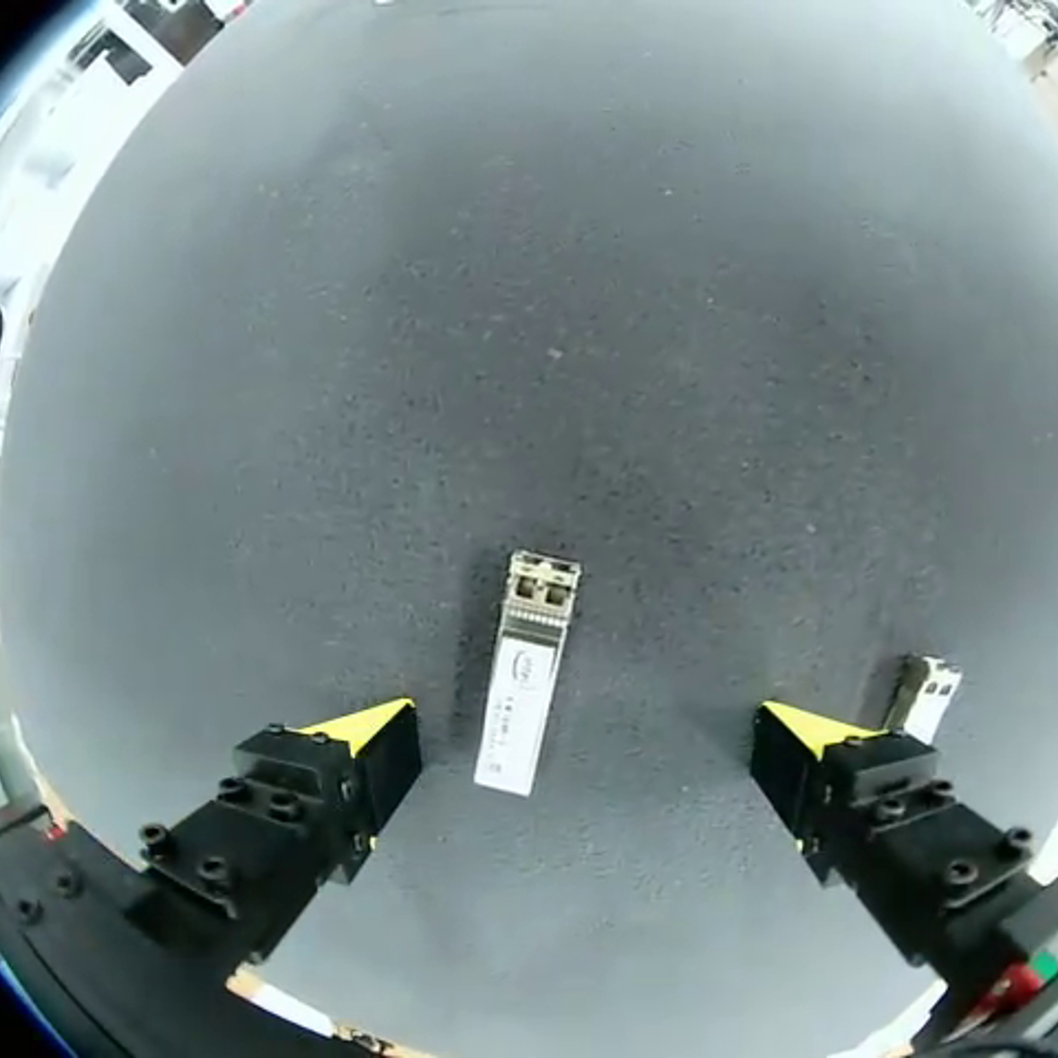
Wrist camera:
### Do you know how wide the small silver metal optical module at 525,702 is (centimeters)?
1.3 cm

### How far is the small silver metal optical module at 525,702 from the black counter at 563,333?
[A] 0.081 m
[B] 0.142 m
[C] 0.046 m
A

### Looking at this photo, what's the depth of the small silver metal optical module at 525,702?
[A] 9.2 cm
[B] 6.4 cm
A

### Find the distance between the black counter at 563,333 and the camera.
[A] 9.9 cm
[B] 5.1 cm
A

